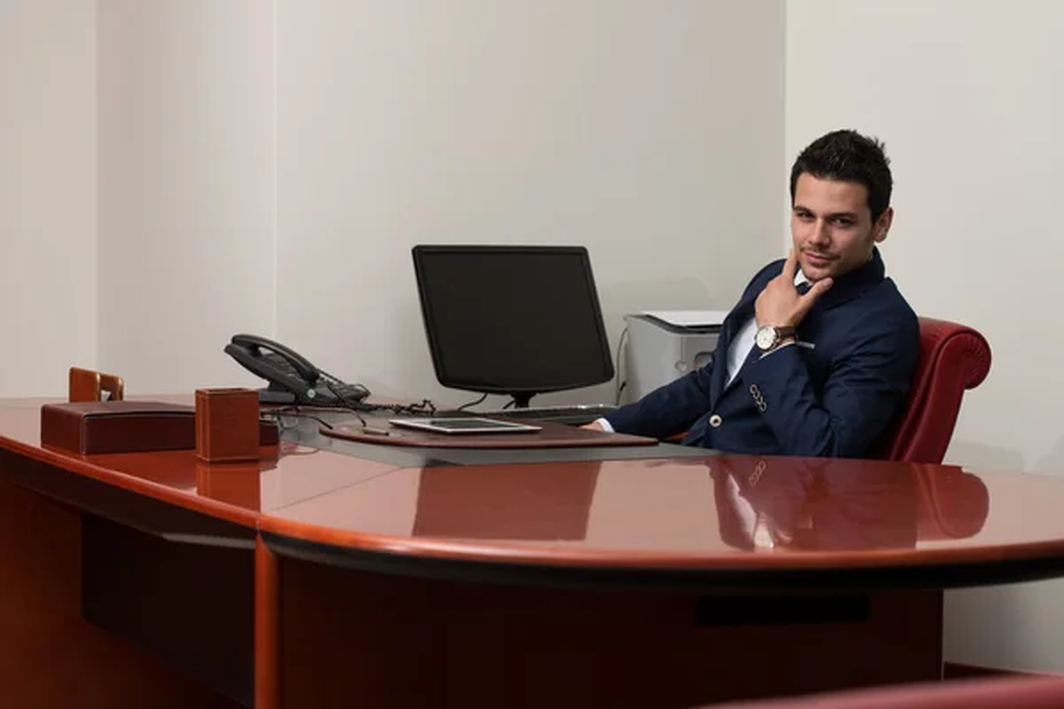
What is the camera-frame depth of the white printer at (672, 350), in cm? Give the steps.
Edges: (621, 349), (714, 349)
Physical size across the view ≈ 26.7 cm
Apparent size = 714 - 621 = 93 px
Focal length ≈ 1320 px
Depth = focal length * physical size / apparent size = 1320 * 26.7 / 93 = 379.0 cm
